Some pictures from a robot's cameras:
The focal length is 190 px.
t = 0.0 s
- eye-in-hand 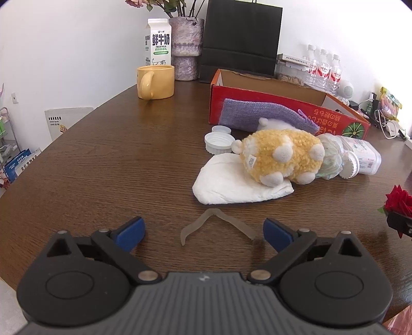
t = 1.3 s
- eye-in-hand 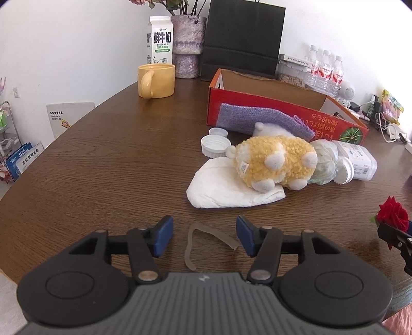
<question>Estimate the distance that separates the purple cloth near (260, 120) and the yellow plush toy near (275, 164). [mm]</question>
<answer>Roughly 100 millimeters</answer>
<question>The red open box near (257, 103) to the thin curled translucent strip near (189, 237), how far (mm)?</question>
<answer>Roughly 232 millimeters</answer>
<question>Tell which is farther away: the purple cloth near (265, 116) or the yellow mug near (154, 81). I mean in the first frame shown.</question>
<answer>The yellow mug</answer>
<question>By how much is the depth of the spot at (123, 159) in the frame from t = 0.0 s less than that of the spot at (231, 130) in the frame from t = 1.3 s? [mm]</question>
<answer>80 millimeters</answer>
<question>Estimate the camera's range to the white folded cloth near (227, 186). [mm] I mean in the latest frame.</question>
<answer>Roughly 198 millimeters</answer>
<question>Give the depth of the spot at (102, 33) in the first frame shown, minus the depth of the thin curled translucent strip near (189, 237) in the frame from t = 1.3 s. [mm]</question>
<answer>433 millimeters</answer>
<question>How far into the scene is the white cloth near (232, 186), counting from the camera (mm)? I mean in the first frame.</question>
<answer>Roughly 184 millimeters</answer>
